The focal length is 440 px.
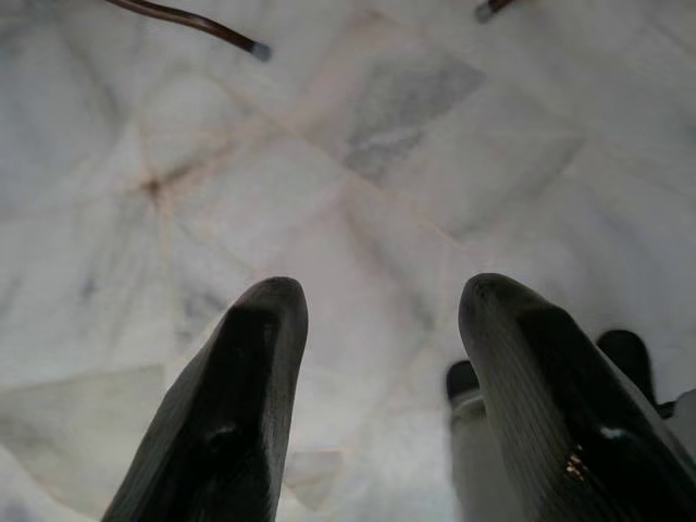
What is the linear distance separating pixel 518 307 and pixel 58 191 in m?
0.999

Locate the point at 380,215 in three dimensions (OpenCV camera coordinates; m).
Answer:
(0.042, -0.075, 0.709)

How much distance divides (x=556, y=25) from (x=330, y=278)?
0.618 m

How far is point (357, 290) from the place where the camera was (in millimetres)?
697

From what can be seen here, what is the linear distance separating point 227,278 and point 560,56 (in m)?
0.702

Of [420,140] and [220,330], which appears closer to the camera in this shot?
[220,330]

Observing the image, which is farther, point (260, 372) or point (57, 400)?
point (57, 400)

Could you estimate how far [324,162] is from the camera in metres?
0.746

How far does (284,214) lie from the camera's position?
0.744 metres

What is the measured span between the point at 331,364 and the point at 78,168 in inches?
24.79

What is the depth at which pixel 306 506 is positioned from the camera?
0.659 meters

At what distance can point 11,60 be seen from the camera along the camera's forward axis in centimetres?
90.8

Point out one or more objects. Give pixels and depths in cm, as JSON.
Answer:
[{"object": "marble floor", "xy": [435, 143], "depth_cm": 71.5}]

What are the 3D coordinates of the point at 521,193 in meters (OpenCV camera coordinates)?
(0.258, -0.108, 0.681)

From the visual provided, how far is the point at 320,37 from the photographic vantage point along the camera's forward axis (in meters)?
0.808

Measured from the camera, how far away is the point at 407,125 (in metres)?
0.729

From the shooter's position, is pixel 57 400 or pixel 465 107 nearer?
pixel 465 107

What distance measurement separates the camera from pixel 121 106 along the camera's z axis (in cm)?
85.2
